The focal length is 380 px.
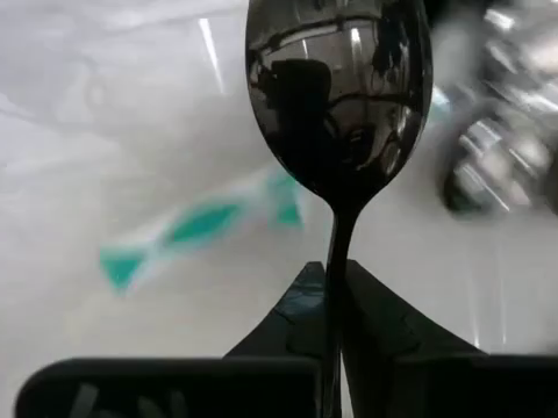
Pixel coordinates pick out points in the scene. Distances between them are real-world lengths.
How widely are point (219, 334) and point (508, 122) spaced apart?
13.7 centimetres

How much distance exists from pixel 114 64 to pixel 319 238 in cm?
9.6

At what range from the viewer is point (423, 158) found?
147mm

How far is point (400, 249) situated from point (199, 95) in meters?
0.10

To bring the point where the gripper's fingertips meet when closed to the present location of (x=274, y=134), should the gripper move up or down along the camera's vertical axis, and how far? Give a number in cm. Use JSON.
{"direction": "up", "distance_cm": 3.7}

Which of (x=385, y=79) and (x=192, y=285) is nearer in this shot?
(x=385, y=79)

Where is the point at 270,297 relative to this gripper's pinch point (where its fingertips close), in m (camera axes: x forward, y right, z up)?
(0.044, -0.017, -0.016)

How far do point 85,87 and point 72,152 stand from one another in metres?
0.02

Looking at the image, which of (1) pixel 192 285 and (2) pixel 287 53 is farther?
(1) pixel 192 285

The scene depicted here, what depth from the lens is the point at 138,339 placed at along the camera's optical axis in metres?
0.15

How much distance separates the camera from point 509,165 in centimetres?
13.9

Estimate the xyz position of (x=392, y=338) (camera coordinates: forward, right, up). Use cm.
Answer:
(6.1, 1.9, -2.1)

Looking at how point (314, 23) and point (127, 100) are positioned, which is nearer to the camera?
point (314, 23)

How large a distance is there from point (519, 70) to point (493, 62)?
0.034ft

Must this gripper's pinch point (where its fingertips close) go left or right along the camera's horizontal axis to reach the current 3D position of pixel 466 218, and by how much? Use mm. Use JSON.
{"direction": "right", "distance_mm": 67}

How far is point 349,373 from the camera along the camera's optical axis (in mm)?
82

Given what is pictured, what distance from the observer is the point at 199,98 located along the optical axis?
13.4cm

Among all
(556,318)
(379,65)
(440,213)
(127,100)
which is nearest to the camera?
(379,65)

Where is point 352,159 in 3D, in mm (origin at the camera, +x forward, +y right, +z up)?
(85, 17, 11)

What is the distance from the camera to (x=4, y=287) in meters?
0.14

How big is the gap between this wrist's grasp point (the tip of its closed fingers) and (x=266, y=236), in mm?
44

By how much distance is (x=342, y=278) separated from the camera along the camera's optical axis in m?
0.09

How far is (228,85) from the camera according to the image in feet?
0.44

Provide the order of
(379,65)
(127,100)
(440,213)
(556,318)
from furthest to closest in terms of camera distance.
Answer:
(556,318)
(440,213)
(127,100)
(379,65)

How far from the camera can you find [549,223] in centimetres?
16.3

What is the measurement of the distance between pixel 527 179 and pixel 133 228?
0.15 m

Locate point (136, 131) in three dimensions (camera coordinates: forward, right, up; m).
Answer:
(0.134, -0.050, 0.027)
